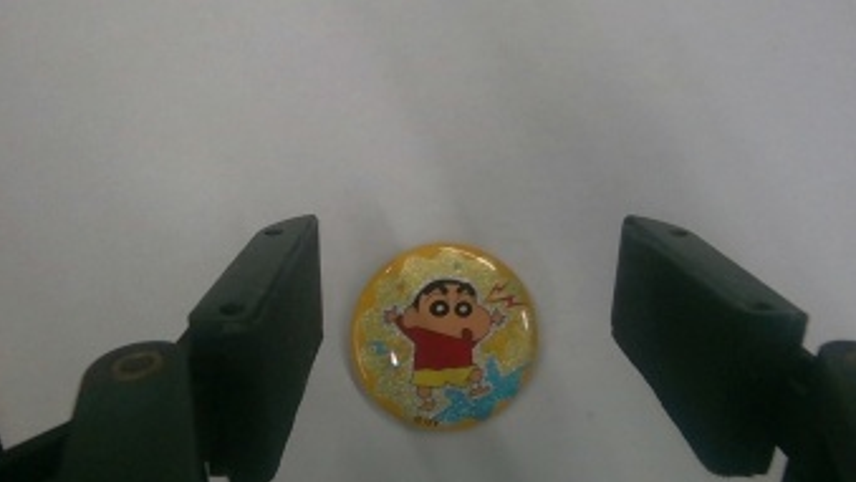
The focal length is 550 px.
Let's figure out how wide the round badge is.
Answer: 43 mm, roughly.
